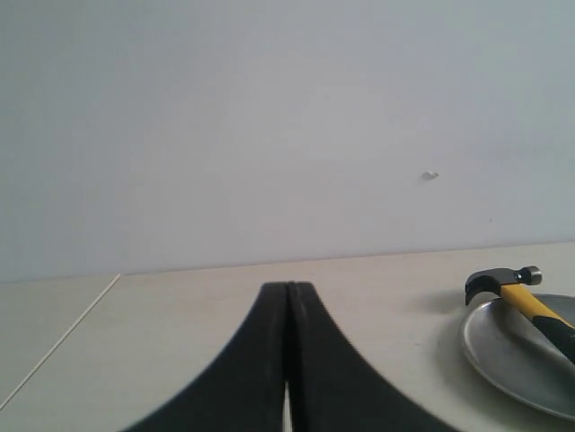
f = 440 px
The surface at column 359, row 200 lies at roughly 0.691 m from the camera.
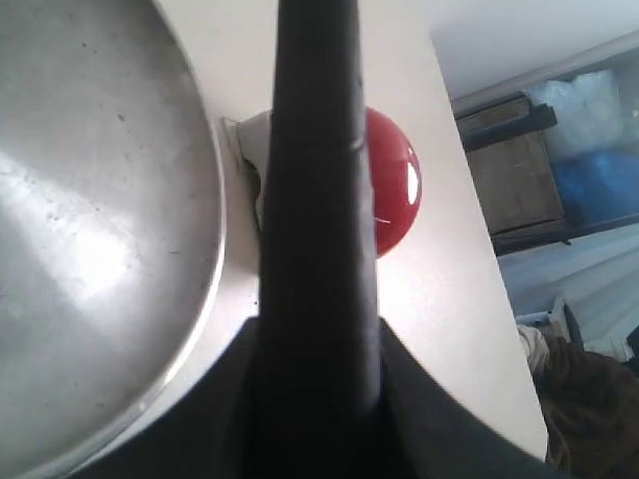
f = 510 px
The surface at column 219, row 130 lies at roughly 0.258 m from the camera.
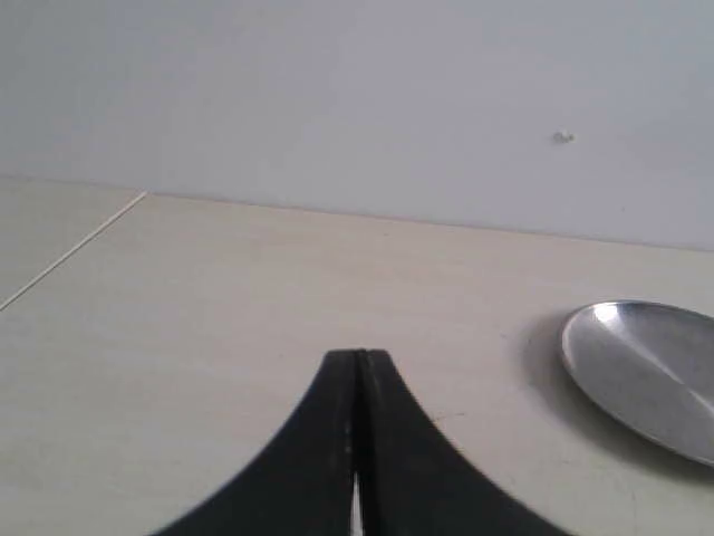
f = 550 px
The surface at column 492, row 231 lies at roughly 0.705 m from the camera.
